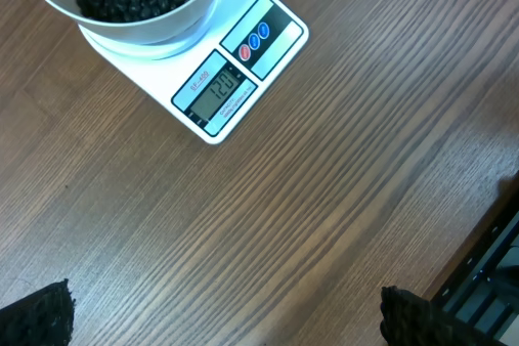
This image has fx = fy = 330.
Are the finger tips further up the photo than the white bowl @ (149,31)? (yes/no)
No.

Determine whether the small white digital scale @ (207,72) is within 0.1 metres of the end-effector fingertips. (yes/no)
No.

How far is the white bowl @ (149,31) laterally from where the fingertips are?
Lining my fingers up with the white bowl @ (149,31) takes a sideways move of 65 millimetres left.

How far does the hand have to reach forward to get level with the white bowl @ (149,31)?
Moving straight along its axis, the tool tip reaches the level of the white bowl @ (149,31) after 208 millimetres.

